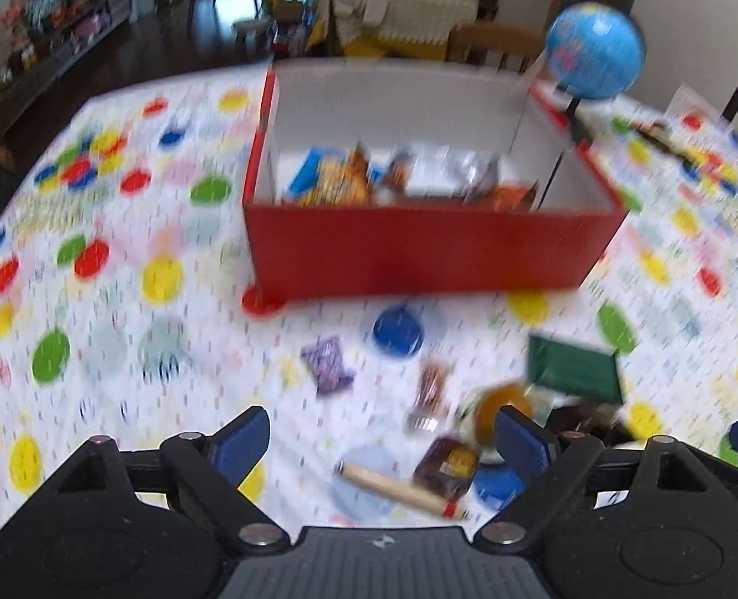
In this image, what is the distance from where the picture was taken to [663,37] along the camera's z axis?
77.4cm

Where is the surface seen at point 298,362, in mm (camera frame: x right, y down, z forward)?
(-52, 45, 294)

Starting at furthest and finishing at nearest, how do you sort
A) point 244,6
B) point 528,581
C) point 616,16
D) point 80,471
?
point 244,6 > point 616,16 > point 80,471 > point 528,581

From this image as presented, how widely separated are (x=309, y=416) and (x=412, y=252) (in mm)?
133

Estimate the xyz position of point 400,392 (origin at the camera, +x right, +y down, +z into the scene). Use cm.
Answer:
(2.2, 6.5, 28.7)

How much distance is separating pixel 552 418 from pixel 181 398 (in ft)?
0.865

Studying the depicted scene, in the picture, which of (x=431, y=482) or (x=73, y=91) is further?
(x=73, y=91)

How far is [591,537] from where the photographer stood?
0.051m

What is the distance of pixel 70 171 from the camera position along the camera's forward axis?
1.368 feet

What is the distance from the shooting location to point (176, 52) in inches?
94.40

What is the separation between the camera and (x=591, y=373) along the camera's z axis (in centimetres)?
29.3

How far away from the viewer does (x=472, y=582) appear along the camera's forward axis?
47 millimetres

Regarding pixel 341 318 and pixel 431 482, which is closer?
pixel 431 482

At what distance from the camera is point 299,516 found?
0.231m

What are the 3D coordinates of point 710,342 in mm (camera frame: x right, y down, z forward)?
(367, 42, 331)

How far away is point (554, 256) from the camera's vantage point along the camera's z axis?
301 mm

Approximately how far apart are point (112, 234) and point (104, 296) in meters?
0.078

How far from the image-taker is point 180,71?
218.7 centimetres

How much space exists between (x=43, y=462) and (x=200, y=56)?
2.929 meters

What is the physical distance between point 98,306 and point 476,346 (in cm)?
32.4

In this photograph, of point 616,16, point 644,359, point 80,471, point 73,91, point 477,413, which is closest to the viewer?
point 80,471

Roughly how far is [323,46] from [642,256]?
2077 mm

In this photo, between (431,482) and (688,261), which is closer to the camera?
(431,482)
